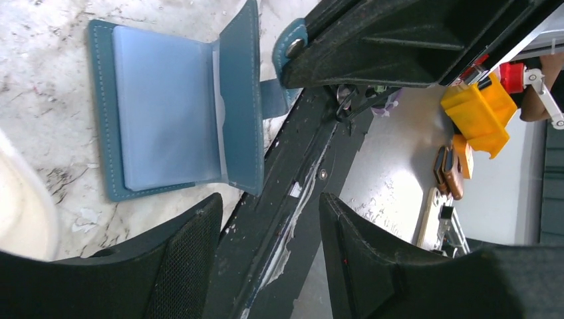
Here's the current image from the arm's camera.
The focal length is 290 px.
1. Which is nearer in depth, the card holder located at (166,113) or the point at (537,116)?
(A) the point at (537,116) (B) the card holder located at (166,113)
B
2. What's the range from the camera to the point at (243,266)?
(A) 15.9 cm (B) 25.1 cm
B
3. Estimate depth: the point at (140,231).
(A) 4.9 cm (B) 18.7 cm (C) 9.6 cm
B
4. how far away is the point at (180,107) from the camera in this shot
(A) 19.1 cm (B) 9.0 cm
A
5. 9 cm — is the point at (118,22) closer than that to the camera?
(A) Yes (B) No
B
